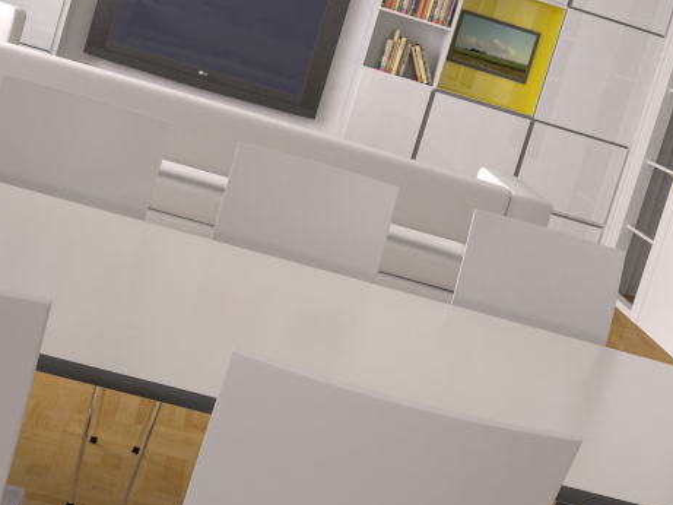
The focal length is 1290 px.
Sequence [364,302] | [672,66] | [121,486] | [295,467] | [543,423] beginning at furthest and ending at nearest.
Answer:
1. [672,66]
2. [121,486]
3. [364,302]
4. [543,423]
5. [295,467]

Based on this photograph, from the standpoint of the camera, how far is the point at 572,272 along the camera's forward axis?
3.76 metres

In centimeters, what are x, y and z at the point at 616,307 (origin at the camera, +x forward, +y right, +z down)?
(853, 186, 36)

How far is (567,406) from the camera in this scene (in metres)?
2.68

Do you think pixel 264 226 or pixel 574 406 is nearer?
pixel 574 406

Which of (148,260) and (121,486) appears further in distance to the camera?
(121,486)

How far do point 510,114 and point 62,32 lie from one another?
3115 millimetres

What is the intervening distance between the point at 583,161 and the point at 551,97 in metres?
0.52

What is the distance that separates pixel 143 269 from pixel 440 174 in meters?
2.59

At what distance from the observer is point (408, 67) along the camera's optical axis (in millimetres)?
9211

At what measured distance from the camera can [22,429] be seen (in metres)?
3.70

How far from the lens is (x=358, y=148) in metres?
5.18

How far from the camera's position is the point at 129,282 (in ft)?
8.66

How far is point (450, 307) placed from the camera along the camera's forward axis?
3.31 meters

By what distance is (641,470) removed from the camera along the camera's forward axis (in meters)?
2.38

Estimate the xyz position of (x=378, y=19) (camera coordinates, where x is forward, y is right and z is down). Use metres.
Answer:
(9.13, 0.30, -1.66)

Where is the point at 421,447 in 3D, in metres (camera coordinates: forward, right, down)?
(1.67, 0.11, 0.25)

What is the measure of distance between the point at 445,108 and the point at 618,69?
4.15ft

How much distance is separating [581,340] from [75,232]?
4.36ft

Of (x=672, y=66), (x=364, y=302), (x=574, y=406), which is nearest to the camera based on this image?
(x=574, y=406)

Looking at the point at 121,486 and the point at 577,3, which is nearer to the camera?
the point at 121,486

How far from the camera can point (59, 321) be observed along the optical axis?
7.39ft

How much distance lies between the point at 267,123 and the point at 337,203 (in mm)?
1518
